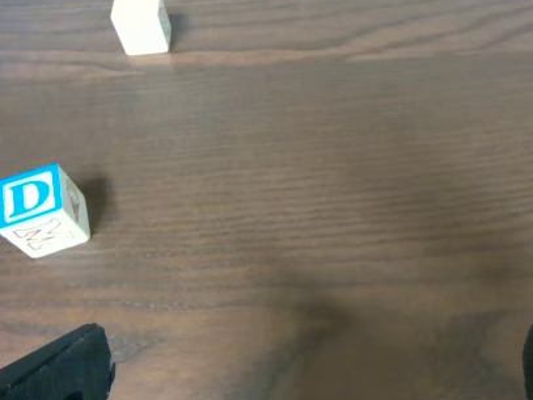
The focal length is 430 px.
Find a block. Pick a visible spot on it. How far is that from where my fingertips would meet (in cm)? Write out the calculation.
Where the fingertips would meet: at (309, 356), depth ≈ 9.5 cm
Block: at (42, 222), depth ≈ 19.4 cm
Ahead = object depth - fingertip depth = 19.4 - 9.5 = 9.9 cm
Right of the fingertips ≈ -12.3 cm
Down from the fingertips ≈ -2.5 cm
Total distance = sqrt(ahead^2 + right^2 + down^2) = sqrt(9.9^2 + (-12.3)^2 + (-2.5)^2) = 16.0 cm
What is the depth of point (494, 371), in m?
0.182
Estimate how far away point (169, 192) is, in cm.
23.4
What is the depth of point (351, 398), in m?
0.177
